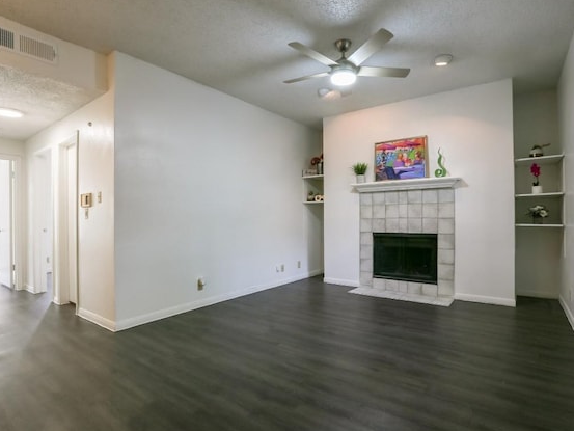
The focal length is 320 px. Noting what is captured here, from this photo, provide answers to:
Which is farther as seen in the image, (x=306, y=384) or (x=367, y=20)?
(x=367, y=20)

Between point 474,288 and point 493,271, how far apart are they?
0.32 m

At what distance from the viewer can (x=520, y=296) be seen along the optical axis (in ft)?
13.9

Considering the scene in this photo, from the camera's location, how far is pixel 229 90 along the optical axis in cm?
427

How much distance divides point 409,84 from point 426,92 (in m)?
0.43

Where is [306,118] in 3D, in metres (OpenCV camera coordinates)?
(0.35, -1.68, 5.46)

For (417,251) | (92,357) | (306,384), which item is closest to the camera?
(306,384)

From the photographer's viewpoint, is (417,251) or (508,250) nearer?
(508,250)

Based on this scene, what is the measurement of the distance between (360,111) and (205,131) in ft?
7.99

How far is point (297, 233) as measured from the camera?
5.61 meters

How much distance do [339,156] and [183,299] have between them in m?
3.18

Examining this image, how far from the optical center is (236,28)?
2.83m

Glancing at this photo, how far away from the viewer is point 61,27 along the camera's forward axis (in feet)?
9.30

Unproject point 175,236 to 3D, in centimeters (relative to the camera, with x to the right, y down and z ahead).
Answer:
(-129, 24, 375)

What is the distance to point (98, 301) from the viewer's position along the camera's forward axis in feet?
11.4

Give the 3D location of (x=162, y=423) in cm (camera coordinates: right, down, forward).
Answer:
(-68, 114, 176)

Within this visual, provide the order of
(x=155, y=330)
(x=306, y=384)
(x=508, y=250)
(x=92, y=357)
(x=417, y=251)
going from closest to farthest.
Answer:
(x=306, y=384) < (x=92, y=357) < (x=155, y=330) < (x=508, y=250) < (x=417, y=251)

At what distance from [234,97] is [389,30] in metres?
2.36

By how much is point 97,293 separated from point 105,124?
1.80 metres

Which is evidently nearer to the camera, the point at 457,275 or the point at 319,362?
the point at 319,362

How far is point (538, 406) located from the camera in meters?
1.76

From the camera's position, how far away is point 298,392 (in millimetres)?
2016

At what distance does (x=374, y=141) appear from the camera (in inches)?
189
